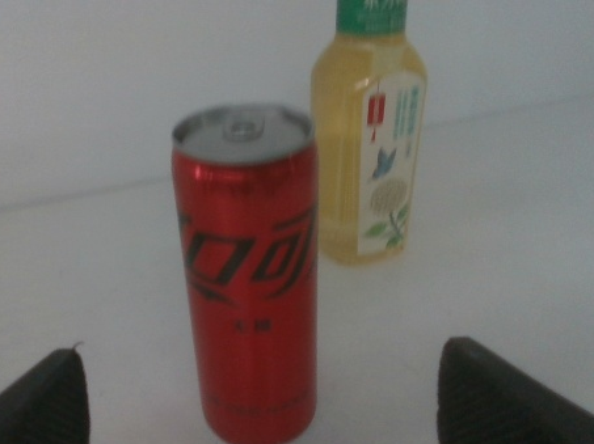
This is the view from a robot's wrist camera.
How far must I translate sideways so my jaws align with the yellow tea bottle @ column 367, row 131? Right 7.2 cm
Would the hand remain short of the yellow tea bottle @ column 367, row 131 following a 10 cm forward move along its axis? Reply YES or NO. YES
